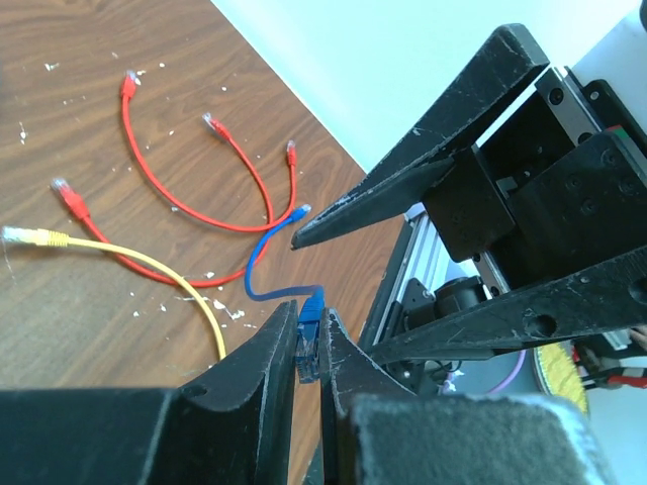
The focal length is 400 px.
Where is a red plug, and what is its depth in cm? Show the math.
Location: (75, 202)
Edge pixels: (56, 178), (87, 218)
Size in pixels = sqrt((87 - 56)**2 + (218 - 178)**2) = 51 px
True size ~ 4.8 cm
Distance from the camera = focal length * true size / size in pixels = 400 * 4.8 / 51 = 37.6 cm
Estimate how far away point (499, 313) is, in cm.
14.3
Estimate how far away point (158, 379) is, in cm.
34.8
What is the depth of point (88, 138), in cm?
40.4
